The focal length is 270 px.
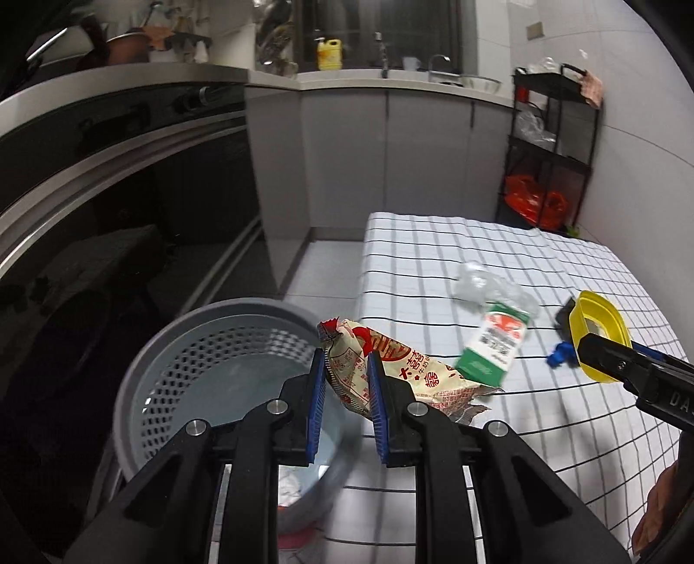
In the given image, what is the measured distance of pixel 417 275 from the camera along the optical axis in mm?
377

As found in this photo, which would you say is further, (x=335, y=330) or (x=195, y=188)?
(x=195, y=188)

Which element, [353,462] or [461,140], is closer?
[353,462]

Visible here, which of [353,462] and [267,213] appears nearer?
[353,462]

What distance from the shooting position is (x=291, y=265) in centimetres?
103.7

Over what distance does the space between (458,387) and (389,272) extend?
0.880ft

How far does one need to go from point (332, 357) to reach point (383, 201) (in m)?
1.130

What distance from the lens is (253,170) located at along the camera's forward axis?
24.32 inches

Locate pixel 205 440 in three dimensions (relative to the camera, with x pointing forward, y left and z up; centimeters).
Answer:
(6.0, 4.1, -4.3)

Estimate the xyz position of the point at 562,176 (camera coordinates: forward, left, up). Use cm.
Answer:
(72.5, -84.9, 45.0)

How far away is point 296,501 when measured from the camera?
0.139 meters

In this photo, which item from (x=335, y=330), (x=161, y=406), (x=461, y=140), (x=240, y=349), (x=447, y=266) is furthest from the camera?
(x=461, y=140)

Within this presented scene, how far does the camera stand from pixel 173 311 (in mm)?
380

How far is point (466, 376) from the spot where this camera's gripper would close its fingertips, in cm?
15.2

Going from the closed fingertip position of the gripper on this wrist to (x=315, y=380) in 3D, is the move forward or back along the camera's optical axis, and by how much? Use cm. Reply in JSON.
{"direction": "back", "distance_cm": 3.2}

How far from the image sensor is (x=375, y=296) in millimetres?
339

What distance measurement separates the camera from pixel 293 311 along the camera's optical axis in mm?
285

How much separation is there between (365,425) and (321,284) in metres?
0.882

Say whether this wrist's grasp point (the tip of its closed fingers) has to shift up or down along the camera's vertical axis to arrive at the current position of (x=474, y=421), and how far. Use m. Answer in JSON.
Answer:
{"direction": "down", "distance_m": 0.085}

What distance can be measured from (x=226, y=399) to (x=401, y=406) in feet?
1.182

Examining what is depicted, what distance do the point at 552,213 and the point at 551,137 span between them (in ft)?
0.894

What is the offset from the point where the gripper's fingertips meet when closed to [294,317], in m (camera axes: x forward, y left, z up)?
(0.155, 0.058, 0.006)

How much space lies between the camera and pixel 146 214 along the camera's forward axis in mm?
297

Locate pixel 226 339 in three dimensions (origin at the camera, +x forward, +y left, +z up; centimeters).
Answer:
(32.3, 16.0, -6.4)

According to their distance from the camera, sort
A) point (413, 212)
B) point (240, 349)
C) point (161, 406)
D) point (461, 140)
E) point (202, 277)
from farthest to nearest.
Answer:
point (413, 212)
point (461, 140)
point (202, 277)
point (240, 349)
point (161, 406)

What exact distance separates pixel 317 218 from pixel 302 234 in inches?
5.55

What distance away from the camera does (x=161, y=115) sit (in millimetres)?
266
